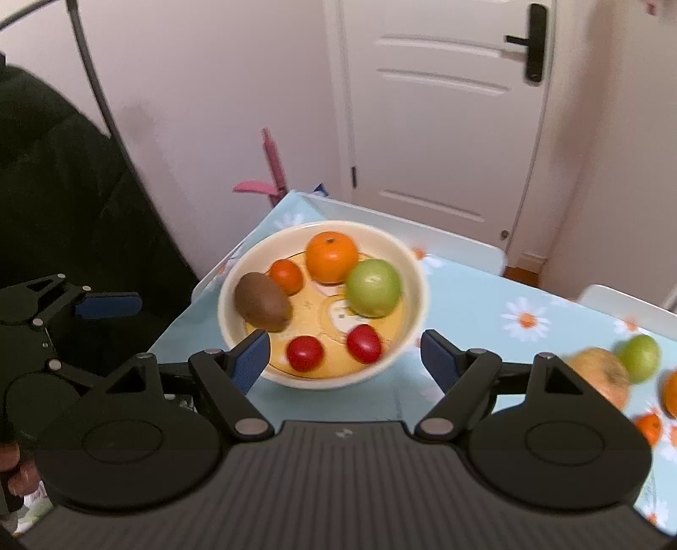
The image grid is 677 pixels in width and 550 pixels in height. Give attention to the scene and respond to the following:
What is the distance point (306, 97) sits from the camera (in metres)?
1.039

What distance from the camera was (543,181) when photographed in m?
0.971

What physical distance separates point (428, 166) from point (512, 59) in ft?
1.842

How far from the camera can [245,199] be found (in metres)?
0.957

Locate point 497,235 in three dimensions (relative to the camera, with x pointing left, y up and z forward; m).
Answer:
(-0.666, 0.116, 1.238)

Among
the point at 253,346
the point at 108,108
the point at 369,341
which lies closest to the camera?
the point at 253,346

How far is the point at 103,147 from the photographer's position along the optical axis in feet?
1.333

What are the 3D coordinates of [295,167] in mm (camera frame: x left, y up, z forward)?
(173, 357, 1139)

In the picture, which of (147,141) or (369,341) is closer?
(369,341)

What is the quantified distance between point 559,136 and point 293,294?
105.0 centimetres

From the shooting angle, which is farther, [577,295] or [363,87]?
[363,87]

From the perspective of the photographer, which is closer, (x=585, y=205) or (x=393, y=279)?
(x=393, y=279)

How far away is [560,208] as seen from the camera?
99.8 cm

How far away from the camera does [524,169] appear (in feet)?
3.232

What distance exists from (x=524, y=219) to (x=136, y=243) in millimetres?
1285

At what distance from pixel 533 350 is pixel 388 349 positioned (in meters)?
0.144

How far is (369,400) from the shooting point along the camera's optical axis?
244mm

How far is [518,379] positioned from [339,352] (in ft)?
0.669

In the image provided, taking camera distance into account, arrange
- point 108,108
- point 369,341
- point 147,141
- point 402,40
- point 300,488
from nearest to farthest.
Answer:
point 300,488 < point 369,341 < point 108,108 < point 147,141 < point 402,40

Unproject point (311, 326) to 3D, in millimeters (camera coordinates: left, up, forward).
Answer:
(29, -61, 295)

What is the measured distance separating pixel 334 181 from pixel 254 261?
114.0cm

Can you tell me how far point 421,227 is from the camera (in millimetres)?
339

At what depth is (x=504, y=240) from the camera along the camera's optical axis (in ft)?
4.049
